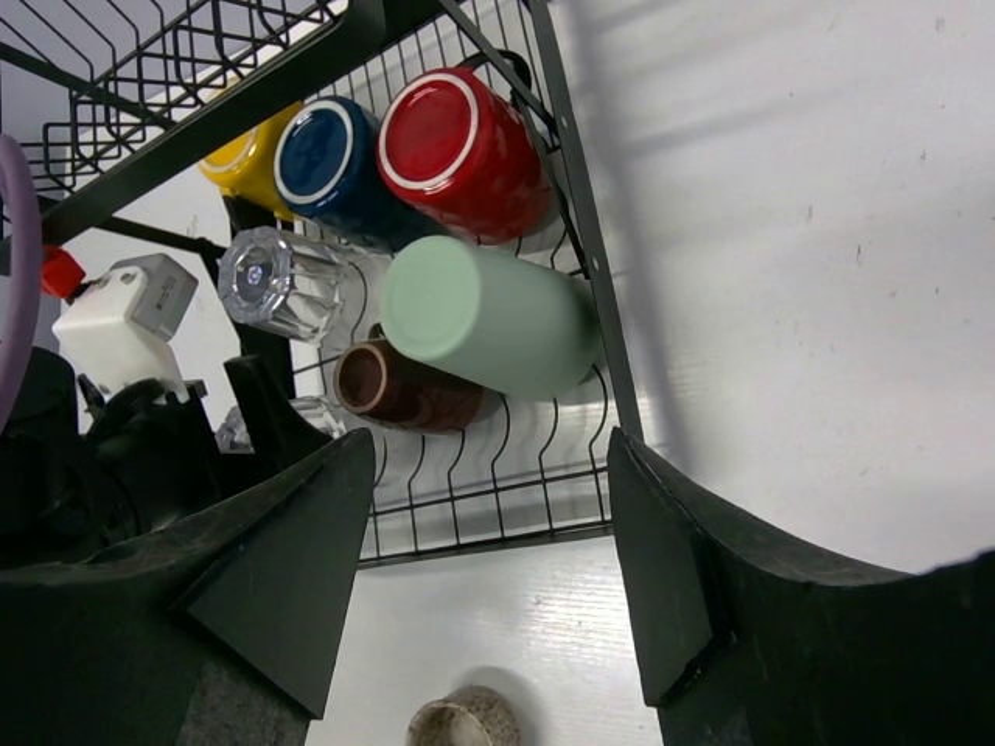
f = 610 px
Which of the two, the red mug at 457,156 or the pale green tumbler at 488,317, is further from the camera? red mug
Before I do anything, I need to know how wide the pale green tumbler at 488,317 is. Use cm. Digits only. 6.5
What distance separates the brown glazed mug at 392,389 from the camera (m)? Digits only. 0.353
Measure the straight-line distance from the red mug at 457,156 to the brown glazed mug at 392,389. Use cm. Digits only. 13.7
